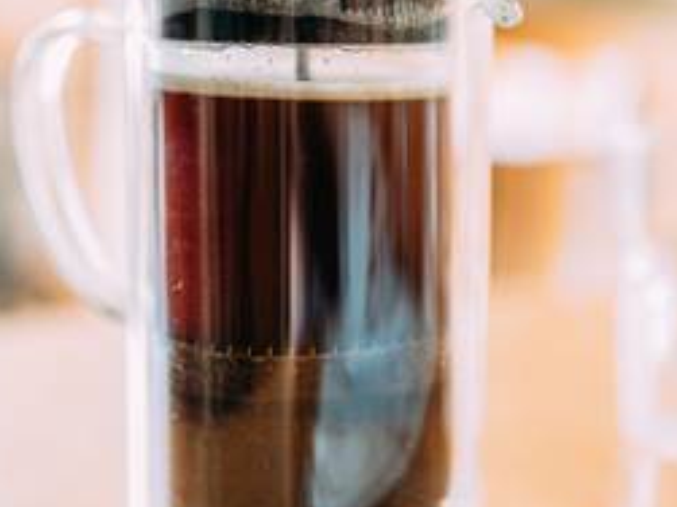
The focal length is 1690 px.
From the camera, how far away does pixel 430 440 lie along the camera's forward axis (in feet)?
1.96

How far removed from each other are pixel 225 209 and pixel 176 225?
0.02m

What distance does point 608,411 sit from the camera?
32.3 inches

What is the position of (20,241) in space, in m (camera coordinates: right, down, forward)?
(-0.69, -0.03, 3.65)

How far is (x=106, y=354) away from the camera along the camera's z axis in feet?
2.97

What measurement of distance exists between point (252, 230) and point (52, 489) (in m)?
0.19

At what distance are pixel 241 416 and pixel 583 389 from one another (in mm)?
328

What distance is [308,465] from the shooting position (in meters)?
0.57

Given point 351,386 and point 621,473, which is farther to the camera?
point 621,473

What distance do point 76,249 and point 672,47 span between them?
203 cm

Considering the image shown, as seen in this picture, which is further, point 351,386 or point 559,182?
point 559,182

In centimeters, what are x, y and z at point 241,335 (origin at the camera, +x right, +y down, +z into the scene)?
(-3, 3, 56)

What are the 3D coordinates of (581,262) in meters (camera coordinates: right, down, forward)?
(0.29, 0.01, 2.06)

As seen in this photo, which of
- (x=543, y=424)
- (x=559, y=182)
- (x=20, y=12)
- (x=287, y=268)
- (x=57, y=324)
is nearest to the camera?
(x=287, y=268)

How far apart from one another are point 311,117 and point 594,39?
235 centimetres

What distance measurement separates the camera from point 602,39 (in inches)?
110

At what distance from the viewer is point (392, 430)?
22.9 inches

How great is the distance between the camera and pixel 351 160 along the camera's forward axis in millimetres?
554

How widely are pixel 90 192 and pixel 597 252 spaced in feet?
5.07

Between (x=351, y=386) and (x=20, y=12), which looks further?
(x=20, y=12)

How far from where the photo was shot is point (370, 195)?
1.84 ft

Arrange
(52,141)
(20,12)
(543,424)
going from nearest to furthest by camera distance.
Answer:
(52,141)
(543,424)
(20,12)

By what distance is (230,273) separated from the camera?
0.56 meters
